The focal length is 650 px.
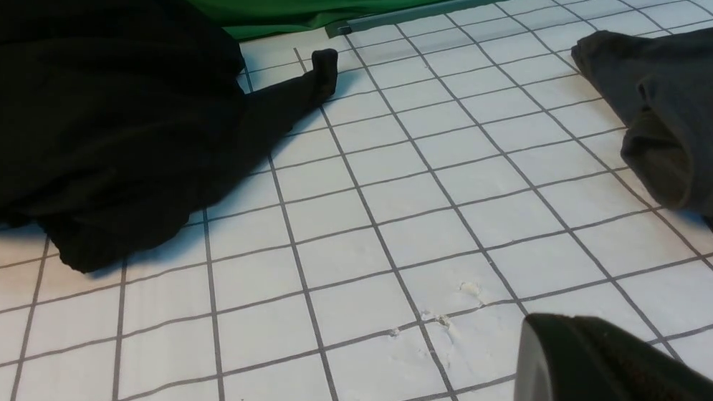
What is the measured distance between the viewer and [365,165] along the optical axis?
41.6cm

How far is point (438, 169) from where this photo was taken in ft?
1.327

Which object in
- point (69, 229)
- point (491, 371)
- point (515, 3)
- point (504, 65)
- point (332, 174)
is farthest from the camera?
point (515, 3)

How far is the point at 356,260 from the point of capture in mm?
344

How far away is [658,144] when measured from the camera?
1.181ft

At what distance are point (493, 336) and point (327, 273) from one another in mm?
91

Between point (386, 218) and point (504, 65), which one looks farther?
point (504, 65)

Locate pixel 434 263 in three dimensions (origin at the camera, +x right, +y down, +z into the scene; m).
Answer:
(0.040, 0.032, 0.337)

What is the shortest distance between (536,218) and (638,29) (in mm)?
262

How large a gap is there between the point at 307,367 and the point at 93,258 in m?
0.137

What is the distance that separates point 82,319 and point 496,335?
0.206 meters

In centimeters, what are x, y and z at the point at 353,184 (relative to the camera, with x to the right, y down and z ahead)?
(-0.2, -1.0, 40.1)

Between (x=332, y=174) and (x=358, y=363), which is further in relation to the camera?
(x=332, y=174)

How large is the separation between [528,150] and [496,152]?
1.9cm

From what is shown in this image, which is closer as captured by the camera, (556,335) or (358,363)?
(556,335)

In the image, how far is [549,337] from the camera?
3.62 inches

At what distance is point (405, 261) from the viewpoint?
340mm

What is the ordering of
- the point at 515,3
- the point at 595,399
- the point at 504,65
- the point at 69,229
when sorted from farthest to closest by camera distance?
the point at 515,3
the point at 504,65
the point at 69,229
the point at 595,399

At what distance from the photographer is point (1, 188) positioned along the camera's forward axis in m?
0.341

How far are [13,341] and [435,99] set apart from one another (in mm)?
312

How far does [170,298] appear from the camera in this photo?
1.094 ft

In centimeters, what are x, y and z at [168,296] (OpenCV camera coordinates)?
(-9.8, 5.0, 33.5)

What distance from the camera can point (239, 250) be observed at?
359 mm
